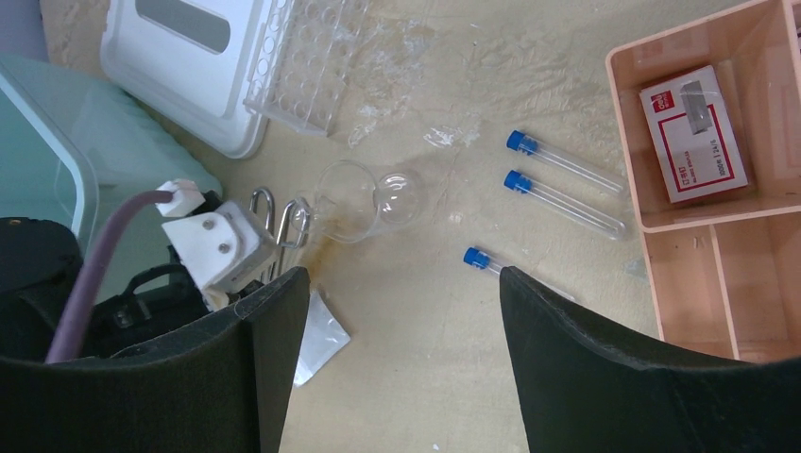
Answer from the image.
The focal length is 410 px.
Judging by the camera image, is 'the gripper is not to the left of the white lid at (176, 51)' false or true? true
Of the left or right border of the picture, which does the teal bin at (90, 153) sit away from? right
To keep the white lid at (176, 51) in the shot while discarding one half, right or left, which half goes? right
